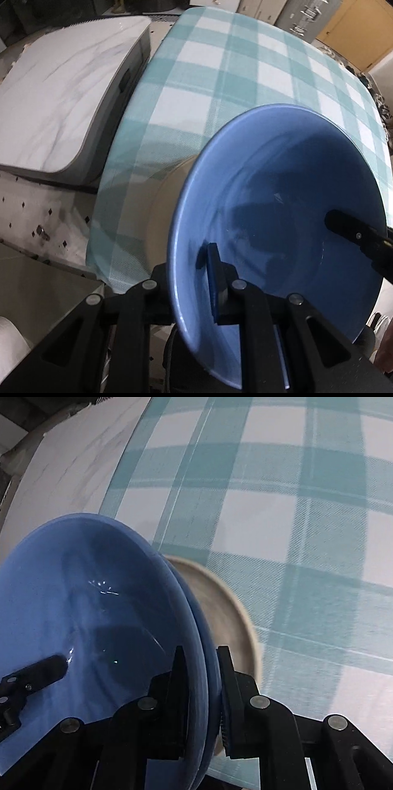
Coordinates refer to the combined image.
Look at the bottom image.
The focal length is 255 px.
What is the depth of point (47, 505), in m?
0.57
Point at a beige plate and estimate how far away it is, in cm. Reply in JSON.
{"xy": [225, 604], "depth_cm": 20.2}
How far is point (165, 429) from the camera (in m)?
0.33
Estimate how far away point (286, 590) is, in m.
0.22
